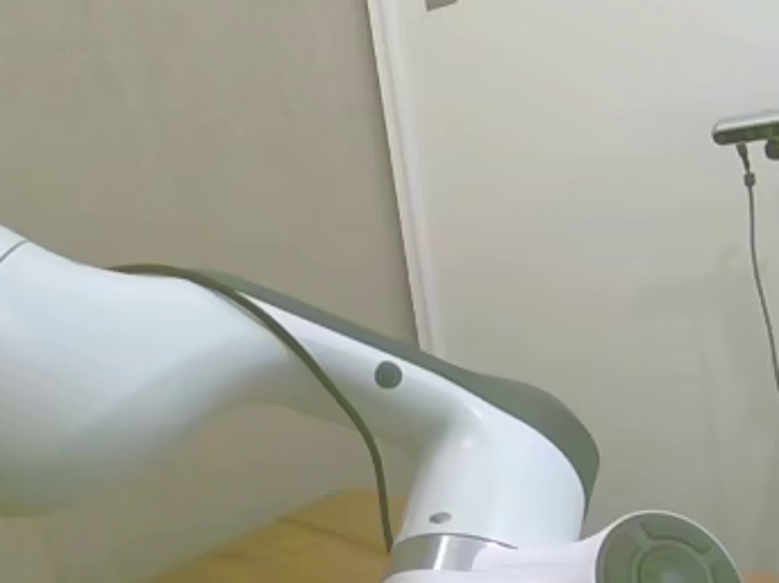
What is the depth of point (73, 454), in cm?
33.9
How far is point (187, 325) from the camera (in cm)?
38.0
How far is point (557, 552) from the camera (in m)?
0.401
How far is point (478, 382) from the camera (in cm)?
47.4
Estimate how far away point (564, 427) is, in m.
0.475
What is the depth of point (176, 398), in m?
0.369
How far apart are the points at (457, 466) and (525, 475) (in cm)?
3.5
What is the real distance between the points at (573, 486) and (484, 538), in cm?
6.6
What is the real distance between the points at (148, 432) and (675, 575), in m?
0.230
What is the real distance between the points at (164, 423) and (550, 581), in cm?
17.9
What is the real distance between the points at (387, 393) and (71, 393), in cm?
15.8
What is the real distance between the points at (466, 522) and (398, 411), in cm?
7.2
